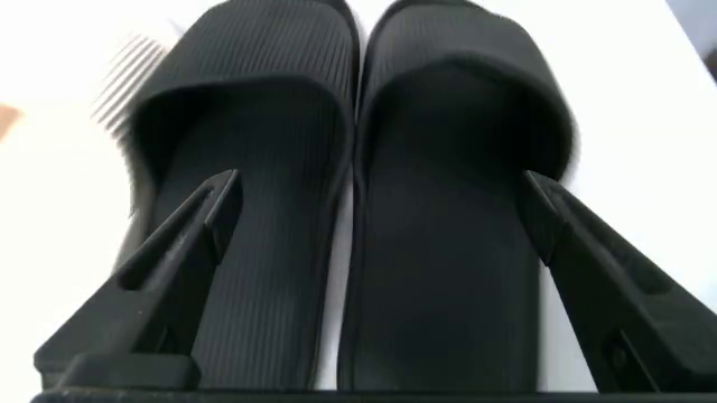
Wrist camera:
Is pixel <381, 301> less than 34 centimetres out from the lens?
A. No
B. Yes
B.
Pixel <420, 272>: more than 40 centimetres from the lens or not?
A. Yes
B. No
B.
Work out how far pixel <517, 352> is from the camera's viewpoint.
A. 11.1 centimetres
B. 48.3 centimetres
C. 29.6 centimetres
D. 18.1 centimetres
D.
I'm checking: pixel <553, 349> further than 40 centimetres from the camera?
A. No
B. Yes
A.
So how far is pixel <381, 301> from pixel <517, 352>?
A. 7.2 centimetres
B. 3.6 centimetres
A.
30 centimetres — is pixel <468, 292> closer than that to the camera?
A. No
B. Yes
B.
